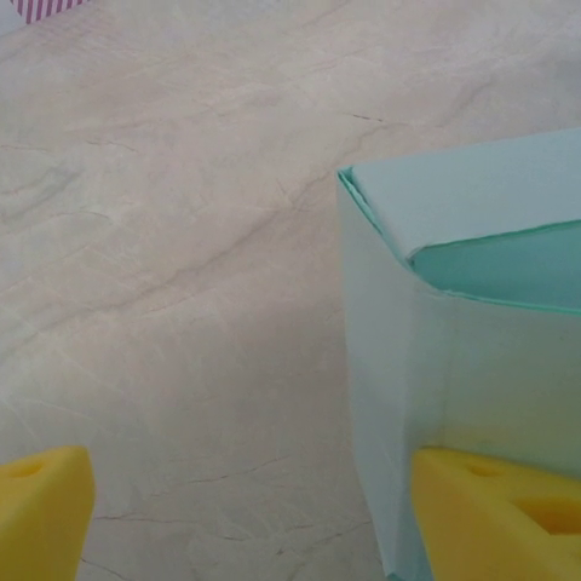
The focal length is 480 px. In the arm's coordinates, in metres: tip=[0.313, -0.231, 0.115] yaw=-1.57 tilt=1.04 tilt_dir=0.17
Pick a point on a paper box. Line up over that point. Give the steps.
Paper box: pixel (494, 254)
Where the gripper would land: (327, 526)
Error right in the image: about 0.048 m
Error up in the image: about 0.026 m
Image right, in the arm's axes = (cos(yaw), sin(yaw)) = (cos(-1.57), sin(-1.57)) = (0.001, -1.000)
Image up, in the arm's axes = (-sin(yaw), cos(yaw)) = (1.000, 0.001)
Move = error right * image right + error up * image up = 0.048 * (0.001, -1.000) + 0.026 * (1.000, 0.001) = (0.026, -0.048) m
Goal = tip + move = (0.313, -0.231) + (0.026, -0.048) = (0.339, -0.279) m
Distance to move = sqrt(0.026^2 + (-0.048)^2) = 0.055 m
Already lined up (within 0.02 m)? 0.055 >= 0.02, so no
